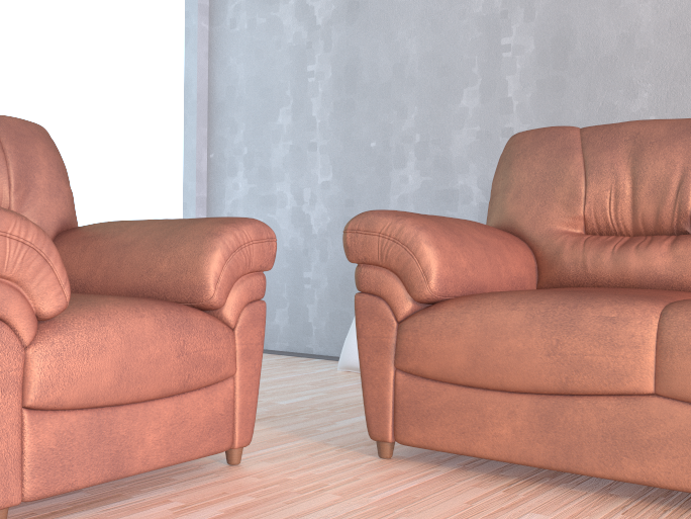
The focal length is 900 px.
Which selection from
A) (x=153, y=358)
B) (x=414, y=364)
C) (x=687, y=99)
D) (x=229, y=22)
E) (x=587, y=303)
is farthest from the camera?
(x=229, y=22)

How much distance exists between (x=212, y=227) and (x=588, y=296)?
0.90 meters

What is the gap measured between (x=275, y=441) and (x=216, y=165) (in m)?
2.70

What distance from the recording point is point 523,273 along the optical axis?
2681 mm

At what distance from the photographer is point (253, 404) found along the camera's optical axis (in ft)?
7.32

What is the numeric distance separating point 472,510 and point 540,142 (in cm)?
141

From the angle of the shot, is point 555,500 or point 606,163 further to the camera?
point 606,163

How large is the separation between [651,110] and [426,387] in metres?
1.97

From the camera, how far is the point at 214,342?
6.81 ft

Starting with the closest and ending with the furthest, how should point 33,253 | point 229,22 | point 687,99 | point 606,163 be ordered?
point 33,253 < point 606,163 < point 687,99 < point 229,22

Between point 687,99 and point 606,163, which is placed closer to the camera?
point 606,163

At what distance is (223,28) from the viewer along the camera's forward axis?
16.2ft

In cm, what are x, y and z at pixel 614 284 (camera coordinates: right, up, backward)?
(76, -7, -259)

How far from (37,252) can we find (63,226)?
2.89ft

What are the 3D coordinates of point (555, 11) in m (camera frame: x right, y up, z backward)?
(0.88, 1.04, -3.91)

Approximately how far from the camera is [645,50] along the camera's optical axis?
146 inches

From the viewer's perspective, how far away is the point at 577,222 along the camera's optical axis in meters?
2.77

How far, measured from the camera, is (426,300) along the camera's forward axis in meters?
2.27

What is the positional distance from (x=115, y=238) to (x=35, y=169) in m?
0.34

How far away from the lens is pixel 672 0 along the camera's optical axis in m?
3.65

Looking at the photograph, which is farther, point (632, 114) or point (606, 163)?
point (632, 114)

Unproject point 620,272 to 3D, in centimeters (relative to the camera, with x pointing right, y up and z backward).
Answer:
(77, -4, -257)

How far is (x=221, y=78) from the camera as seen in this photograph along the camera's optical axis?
4942 millimetres
